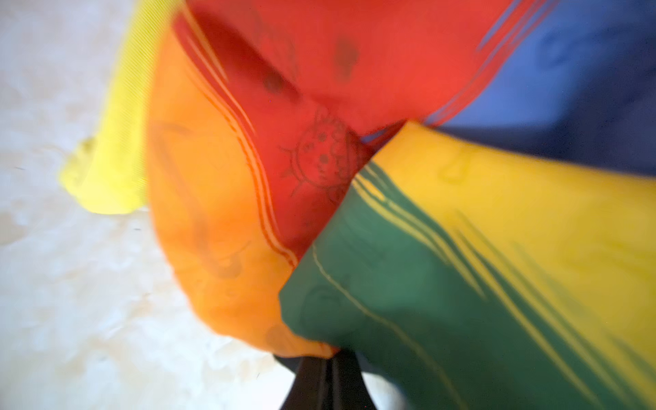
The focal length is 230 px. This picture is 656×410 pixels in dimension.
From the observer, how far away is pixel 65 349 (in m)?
0.155

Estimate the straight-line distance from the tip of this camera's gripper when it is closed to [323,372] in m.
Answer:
0.029

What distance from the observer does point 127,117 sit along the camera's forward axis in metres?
0.127

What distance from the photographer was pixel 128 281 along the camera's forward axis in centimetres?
15.9

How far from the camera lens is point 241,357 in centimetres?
14.9

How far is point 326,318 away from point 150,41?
0.158m

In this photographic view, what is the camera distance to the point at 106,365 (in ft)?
0.500

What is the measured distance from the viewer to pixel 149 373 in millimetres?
150

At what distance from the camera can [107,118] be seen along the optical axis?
12.5 cm

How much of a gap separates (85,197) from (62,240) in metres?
0.054

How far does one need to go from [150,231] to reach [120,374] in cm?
8.8

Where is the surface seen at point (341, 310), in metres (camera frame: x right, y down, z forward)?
(0.003, 0.032, 0.072)

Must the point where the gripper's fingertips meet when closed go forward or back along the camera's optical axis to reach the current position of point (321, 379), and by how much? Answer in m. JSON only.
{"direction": "back", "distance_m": 0.031}

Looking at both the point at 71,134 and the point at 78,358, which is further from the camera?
the point at 71,134

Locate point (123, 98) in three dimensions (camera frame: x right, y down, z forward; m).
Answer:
(-0.113, -0.052, 0.125)

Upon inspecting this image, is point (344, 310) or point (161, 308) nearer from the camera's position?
point (344, 310)

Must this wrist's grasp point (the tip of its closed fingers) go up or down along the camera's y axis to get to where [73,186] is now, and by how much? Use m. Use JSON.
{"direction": "up", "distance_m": 0.060}

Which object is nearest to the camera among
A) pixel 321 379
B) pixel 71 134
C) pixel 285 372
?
pixel 321 379

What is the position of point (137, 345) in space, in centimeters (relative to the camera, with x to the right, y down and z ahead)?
(-13.0, 9.1, 15.3)

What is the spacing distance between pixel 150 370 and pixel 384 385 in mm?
152

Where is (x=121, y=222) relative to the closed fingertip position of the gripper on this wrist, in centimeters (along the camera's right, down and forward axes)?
(-15.0, -3.5, 7.0)

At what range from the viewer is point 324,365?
0.225 feet

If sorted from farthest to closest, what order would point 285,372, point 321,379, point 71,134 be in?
point 71,134 → point 285,372 → point 321,379

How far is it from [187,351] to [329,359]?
132 mm

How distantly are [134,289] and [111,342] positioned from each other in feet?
0.112

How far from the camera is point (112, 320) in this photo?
0.512ft
